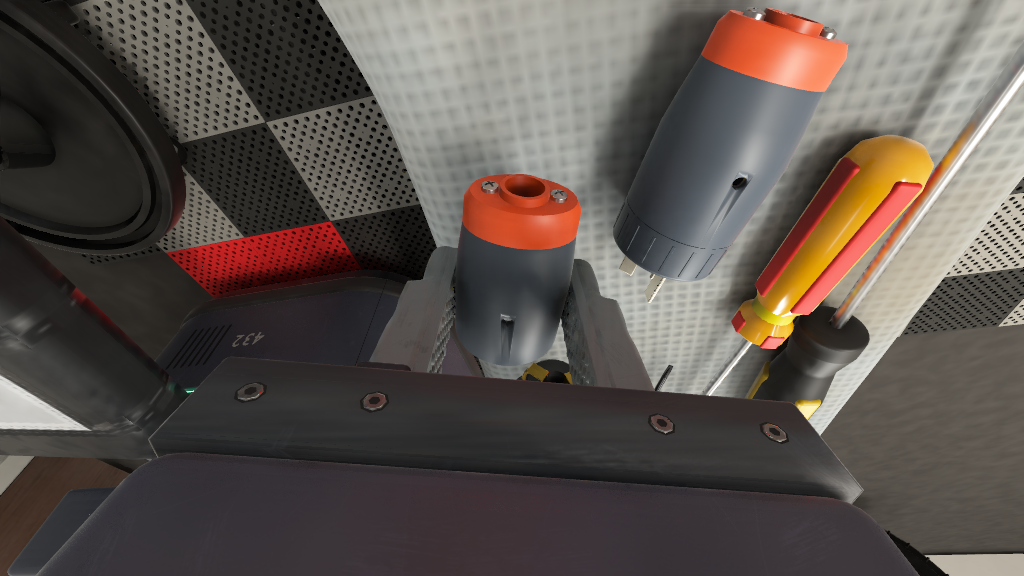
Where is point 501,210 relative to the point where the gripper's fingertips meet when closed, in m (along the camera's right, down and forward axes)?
(-0.003, -0.017, -0.049)

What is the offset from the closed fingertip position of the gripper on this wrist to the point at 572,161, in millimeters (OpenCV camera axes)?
(24, -44, -6)

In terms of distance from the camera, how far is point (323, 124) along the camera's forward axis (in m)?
0.496

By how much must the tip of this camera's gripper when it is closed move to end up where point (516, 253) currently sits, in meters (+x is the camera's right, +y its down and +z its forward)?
(0.002, -0.005, -0.043)

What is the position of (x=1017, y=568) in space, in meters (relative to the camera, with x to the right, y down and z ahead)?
(2.052, 1.139, 1.637)

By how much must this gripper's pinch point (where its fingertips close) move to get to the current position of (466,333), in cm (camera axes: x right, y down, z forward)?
(-1.6, 2.2, -1.8)

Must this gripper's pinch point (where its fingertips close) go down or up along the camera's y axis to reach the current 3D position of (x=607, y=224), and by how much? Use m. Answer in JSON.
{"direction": "up", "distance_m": 0.023}

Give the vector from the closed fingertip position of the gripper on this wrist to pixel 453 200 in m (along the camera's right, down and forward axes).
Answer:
(-0.024, -0.032, 0.007)

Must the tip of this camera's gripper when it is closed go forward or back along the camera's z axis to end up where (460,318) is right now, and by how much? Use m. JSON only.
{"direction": "back", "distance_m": 0.018}

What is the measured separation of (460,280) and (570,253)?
3.7 cm

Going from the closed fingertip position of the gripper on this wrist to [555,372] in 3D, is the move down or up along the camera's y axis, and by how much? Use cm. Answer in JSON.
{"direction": "down", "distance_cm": 4.3}

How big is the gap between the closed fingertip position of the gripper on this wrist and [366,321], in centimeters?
42.2

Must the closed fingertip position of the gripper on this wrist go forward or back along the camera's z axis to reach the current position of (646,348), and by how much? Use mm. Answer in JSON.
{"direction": "forward", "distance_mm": 75}

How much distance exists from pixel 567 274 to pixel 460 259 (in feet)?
0.116

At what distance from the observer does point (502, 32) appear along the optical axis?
12.8 cm

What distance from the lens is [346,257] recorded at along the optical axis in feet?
2.123

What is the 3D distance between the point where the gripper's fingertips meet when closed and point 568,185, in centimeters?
4.3

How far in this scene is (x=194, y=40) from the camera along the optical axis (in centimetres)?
43.6

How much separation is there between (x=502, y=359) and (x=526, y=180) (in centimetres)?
6.3

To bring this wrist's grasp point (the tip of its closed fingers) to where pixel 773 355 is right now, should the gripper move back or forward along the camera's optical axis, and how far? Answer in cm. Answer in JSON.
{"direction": "forward", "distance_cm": 7.6}
